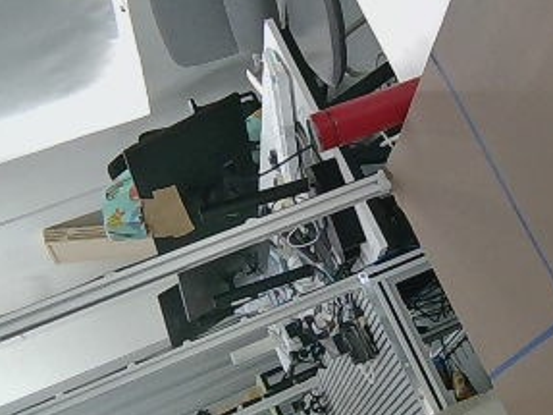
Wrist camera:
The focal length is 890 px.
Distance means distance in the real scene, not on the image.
Estimate the distance that separates point <496, 259> and point <332, 141>.
0.36 m
Work out whether point <153, 178> or point <428, 151> is the more distant one.
Point <153, 178>
Camera-wise, point <496, 259> or point <185, 149>, which is closer?
Point <496, 259>
Point <153, 178> from point <197, 157>, distance?
0.13 m
